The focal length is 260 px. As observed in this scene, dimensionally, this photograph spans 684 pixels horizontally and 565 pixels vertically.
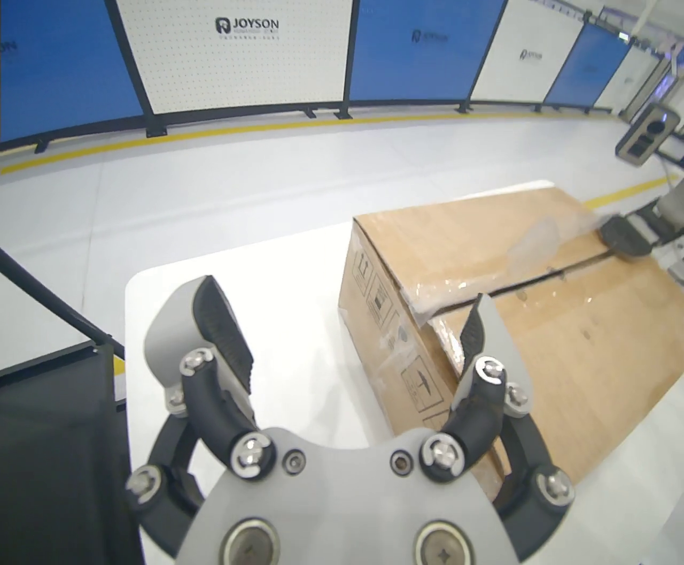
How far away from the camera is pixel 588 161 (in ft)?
8.29

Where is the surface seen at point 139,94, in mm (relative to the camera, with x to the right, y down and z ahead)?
(-1352, -1215, 1530)

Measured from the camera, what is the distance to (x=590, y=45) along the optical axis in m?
2.58

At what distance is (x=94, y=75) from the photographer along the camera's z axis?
1349 mm

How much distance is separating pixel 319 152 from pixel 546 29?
9.303ft

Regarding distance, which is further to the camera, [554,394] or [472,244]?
[472,244]

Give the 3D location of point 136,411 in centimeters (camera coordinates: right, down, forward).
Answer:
(-22.8, 13.8, 26.0)

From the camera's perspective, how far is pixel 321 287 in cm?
38.3

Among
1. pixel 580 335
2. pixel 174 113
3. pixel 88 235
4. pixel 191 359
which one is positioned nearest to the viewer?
pixel 191 359

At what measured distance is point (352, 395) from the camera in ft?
0.99

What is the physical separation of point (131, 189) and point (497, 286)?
73.10 inches

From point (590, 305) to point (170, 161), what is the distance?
2067mm

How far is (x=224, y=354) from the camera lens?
85 millimetres

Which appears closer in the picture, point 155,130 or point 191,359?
point 191,359

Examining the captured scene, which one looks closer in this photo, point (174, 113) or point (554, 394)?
point (554, 394)

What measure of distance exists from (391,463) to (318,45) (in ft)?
8.09

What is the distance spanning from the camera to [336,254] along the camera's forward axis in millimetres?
425

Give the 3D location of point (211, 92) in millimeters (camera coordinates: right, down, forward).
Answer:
(-961, -1331, 1704)

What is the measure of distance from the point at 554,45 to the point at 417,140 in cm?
222.3

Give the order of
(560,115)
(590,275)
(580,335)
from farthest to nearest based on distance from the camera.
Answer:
(560,115) → (590,275) → (580,335)

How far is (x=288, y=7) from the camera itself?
1.52m

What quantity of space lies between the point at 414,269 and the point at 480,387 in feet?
0.43

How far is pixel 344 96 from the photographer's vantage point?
6.988 ft
